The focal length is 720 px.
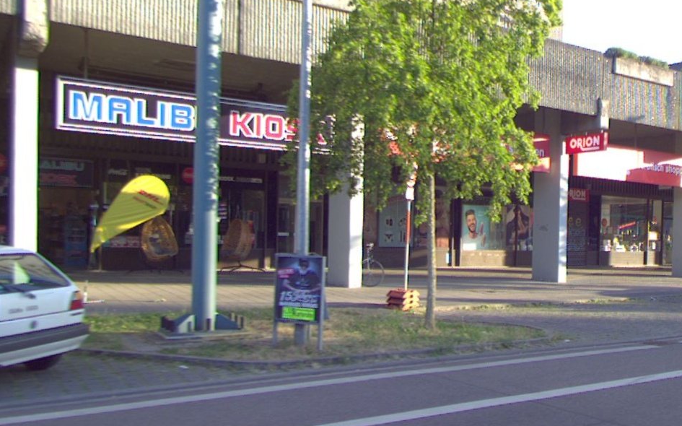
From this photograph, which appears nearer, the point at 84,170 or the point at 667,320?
the point at 667,320

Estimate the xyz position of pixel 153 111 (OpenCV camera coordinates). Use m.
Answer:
(-3.84, -2.02, 15.93)

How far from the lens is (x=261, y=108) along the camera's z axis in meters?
17.0

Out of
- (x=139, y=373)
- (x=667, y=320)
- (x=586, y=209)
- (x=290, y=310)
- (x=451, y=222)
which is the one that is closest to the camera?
(x=139, y=373)

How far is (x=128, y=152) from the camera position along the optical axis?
21.0 meters

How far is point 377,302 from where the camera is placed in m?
14.8

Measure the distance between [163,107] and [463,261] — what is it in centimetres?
1370

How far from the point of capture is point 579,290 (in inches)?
711

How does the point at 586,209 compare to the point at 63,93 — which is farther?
the point at 586,209

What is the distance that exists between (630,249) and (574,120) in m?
12.3

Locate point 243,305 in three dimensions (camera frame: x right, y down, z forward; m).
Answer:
(-1.73, 1.63, 13.50)

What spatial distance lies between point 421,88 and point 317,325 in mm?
4102

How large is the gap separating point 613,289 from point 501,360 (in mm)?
10649

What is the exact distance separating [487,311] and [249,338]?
5754 mm

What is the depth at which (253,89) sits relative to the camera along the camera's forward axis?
2051 centimetres

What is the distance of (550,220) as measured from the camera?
21.5 metres

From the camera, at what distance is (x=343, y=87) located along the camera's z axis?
1072 cm

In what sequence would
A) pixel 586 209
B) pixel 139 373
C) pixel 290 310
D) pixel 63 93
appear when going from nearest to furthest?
pixel 139 373 → pixel 290 310 → pixel 63 93 → pixel 586 209

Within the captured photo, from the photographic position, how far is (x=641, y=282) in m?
20.7

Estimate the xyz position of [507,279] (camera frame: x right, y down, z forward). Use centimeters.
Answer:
(495, 190, 2075)

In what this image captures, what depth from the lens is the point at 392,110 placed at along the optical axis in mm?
9625

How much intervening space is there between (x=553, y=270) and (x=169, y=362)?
1502 cm

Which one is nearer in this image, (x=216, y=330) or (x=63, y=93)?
(x=216, y=330)
